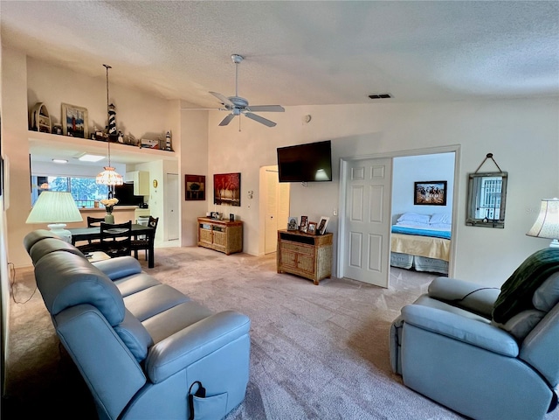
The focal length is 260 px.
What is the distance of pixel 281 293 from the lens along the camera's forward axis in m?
3.62

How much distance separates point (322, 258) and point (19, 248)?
5.32 meters

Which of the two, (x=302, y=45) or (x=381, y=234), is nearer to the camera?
(x=302, y=45)

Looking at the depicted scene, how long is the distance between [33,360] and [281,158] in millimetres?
3926

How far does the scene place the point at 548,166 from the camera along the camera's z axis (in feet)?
8.88

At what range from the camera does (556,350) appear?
1396 mm

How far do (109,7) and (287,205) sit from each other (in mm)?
4803

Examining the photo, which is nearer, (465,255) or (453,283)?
(453,283)

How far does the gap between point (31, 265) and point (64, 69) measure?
12.6 feet

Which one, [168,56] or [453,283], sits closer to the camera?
[453,283]

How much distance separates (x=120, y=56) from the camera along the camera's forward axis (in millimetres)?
3555

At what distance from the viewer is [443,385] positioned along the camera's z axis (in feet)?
5.54

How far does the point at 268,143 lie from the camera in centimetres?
536

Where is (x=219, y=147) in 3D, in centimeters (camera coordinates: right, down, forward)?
(-153, -160, 657)

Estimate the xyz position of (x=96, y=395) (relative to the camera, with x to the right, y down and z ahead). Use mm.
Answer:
(-835, 847, 1173)

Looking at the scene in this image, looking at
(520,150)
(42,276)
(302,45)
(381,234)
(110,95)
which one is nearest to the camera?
(42,276)

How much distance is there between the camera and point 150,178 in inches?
285

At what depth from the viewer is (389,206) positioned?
3.85 metres

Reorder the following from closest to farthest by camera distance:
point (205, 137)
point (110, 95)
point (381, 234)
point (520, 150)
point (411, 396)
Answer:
point (411, 396) < point (520, 150) < point (381, 234) < point (110, 95) < point (205, 137)

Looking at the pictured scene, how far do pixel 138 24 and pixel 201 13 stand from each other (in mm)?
896

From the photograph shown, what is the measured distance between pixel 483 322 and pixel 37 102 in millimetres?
7242

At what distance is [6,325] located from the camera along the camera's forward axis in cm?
236

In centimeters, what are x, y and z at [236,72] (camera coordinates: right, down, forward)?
(-51, -162, 303)
